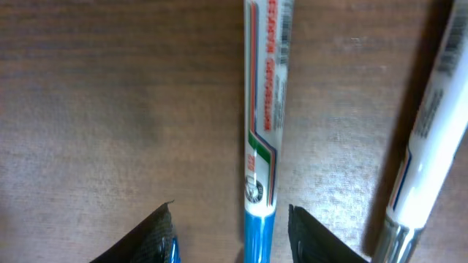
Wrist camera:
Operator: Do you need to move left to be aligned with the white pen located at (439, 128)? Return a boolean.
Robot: False
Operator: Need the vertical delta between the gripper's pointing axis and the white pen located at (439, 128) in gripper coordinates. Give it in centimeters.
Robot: 3.7 centimetres up.
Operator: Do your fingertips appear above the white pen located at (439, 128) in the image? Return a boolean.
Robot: False.
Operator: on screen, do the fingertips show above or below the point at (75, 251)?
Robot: Above.
